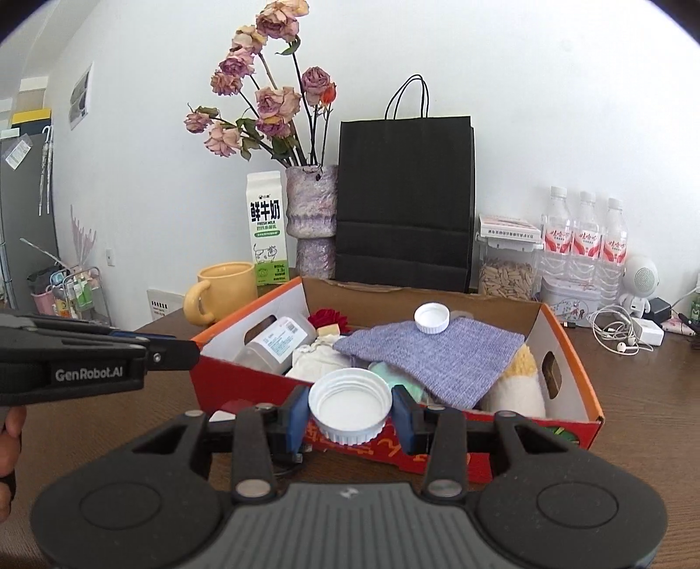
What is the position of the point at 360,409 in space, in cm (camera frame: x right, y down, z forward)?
(0.4, 4.0, 13.5)

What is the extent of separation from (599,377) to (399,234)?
0.401m

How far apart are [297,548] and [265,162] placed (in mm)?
859

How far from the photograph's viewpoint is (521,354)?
246mm

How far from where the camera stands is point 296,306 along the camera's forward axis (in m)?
0.431

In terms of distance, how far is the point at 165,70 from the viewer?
783 mm

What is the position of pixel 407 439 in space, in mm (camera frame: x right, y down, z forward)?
(18, 39, 97)

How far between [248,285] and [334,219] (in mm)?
237

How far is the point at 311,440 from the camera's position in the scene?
0.235m

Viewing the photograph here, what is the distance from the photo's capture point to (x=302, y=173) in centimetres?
58.1

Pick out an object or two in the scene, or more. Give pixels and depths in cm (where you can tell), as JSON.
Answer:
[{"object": "purple cloth", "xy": [437, 355], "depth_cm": 23.8}, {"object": "large white lid", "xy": [350, 404], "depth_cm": 13.7}, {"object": "black paper bag", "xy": [404, 197], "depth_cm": 53.7}, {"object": "brown wooden table", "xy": [647, 394]}, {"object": "smaller white cap", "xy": [431, 318], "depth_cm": 26.9}]

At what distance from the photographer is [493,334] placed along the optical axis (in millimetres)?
249

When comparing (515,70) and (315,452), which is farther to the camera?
(515,70)

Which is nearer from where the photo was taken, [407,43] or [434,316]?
[434,316]

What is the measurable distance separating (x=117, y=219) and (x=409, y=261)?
1369 mm

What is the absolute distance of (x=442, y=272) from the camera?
1.798 ft

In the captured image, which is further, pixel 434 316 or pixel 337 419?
pixel 434 316

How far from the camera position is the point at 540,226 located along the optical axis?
20.57 inches
